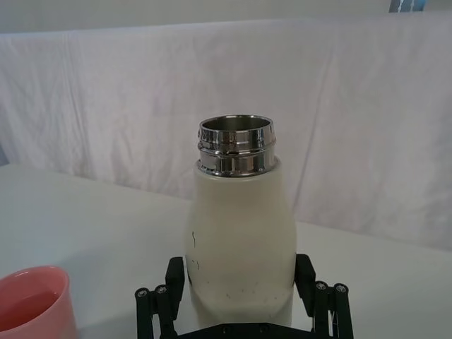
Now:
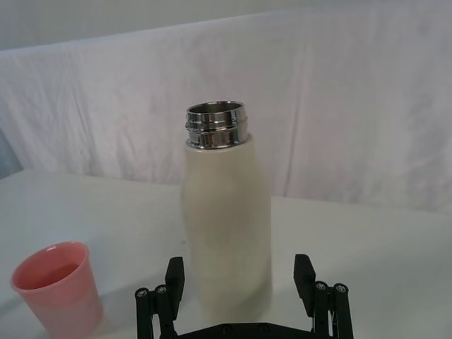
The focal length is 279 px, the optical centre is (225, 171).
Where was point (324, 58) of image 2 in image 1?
[349, 74]
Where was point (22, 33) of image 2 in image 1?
[22, 18]
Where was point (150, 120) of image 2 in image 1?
[151, 123]
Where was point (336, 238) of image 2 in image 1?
[352, 275]
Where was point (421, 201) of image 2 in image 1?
[440, 237]
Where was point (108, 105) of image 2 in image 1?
[107, 103]
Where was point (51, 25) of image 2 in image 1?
[54, 13]
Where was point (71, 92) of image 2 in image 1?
[68, 85]
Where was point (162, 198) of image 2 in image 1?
[158, 210]
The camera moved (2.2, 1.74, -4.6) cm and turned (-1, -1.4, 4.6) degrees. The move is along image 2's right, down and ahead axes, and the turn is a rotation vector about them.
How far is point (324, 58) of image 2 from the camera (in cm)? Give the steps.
In image 1: (349, 74)
Lens distortion: small
Corrected for the turn = (349, 74) rotated by (1, 1.4, -4.6) degrees = (350, 57)
Parallax in x = 350 - 324 = 26 px
Pixels from centre = 350 - 225 = 125 px
Depth = (focal length · move right - pixels from centre · move ahead) / parallax = (279 · 2.2 - 125 · (-4.6)) / 26 = (613.8 - (-575)) / 26 = 1188.8 / 26 = 45.7 cm
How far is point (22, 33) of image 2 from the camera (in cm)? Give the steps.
In image 1: (22, 18)
Lens distortion: small
Corrected for the turn = (22, 18) rotated by (1, 1.4, -4.6) degrees = (19, 31)
Parallax in x = 19 - 22 = -3 px, too small to triangulate
Depth by eye ≈ 101.5 cm
